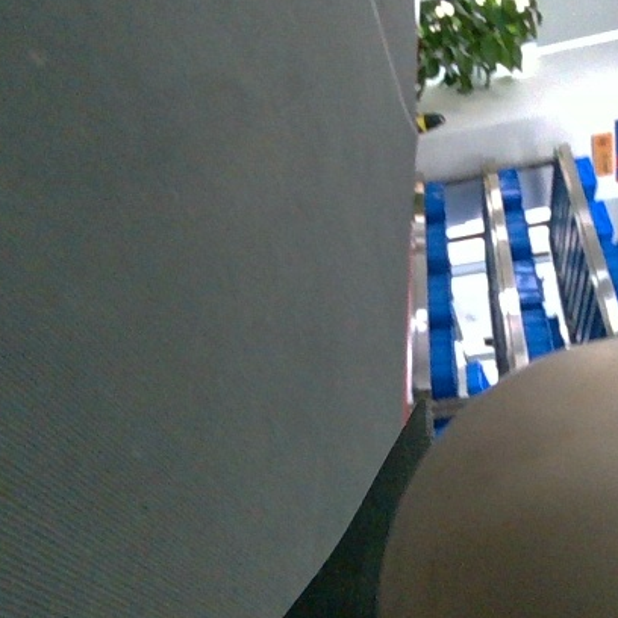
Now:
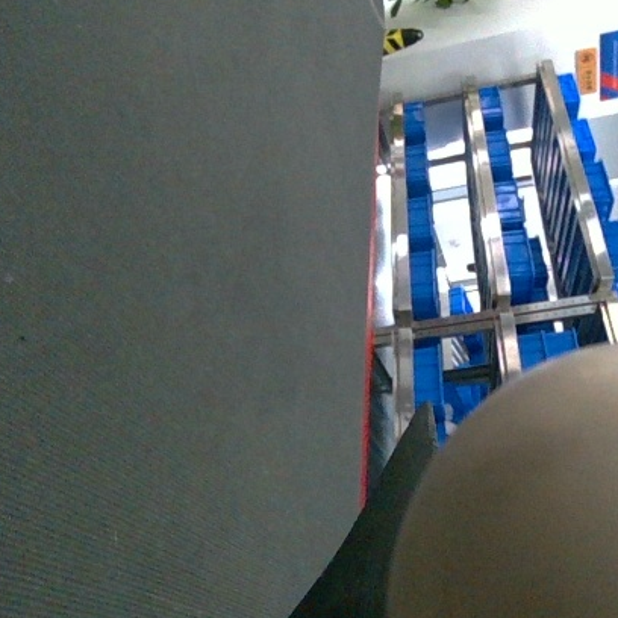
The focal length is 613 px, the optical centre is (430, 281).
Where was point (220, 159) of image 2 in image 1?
[285, 297]
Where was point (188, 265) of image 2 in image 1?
[260, 406]
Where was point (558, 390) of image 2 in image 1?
on the gripper
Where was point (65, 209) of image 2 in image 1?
[172, 377]
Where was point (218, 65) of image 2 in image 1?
[285, 209]
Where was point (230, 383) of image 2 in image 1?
[291, 515]
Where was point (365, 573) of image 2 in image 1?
on the gripper
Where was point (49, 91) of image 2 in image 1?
[163, 272]
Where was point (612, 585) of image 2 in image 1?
on the gripper
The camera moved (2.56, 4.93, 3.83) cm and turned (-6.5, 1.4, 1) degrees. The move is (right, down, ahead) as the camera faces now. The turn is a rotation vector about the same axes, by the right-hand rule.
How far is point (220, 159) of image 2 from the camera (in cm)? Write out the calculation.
In image 1: (285, 297)
Lens distortion: small
With the camera's turn undone = (285, 297) rotated by (6.5, -1.4, -1) degrees = (268, 230)
Shift in y = 230 - 159 = 71 px
Pixels from centre = 230 - 281 = -51 px
Depth = (focal length · move down - pixels from centre · move ahead) / shift = (613 · 4.93 - (-51) · 3.83) / 71 = (3022.09 - (-195.33)) / 71 = 3217.42 / 71 = 45.3 cm
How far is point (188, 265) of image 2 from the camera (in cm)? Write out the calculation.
In image 1: (260, 406)
Lens distortion: small
With the camera's turn undone = (260, 406) rotated by (6.5, -1.4, -1) degrees = (248, 339)
Shift in y = 339 - 265 = 74 px
Pixels from centre = 339 - 281 = 58 px
Depth = (focal length · move down - pixels from centre · move ahead) / shift = (613 · 4.93 - 58 · 3.83) / 74 = (3022.09 - 222.14) / 74 = 2799.95 / 74 = 37.8 cm
